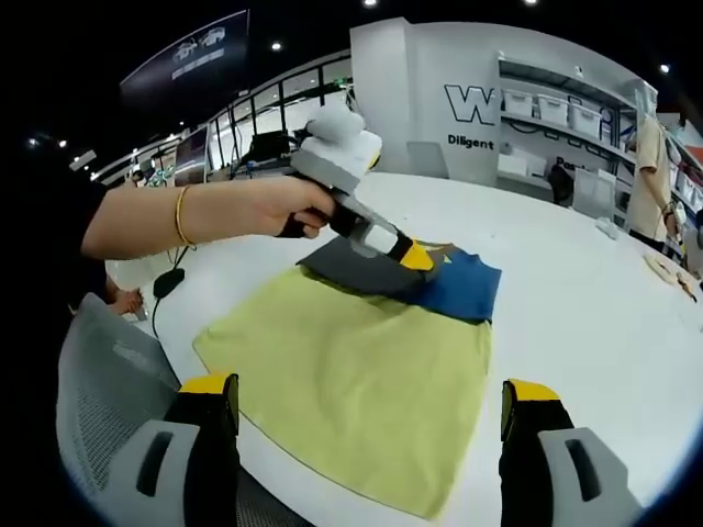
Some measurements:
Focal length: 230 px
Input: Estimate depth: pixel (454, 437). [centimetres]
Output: around 16.5 cm
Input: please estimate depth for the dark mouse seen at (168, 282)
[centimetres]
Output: around 39.4 cm
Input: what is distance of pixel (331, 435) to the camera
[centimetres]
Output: around 17.8 cm
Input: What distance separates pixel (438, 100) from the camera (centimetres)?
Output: around 194.9 cm
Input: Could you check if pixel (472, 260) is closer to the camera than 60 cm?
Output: yep
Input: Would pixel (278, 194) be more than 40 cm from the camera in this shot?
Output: nope
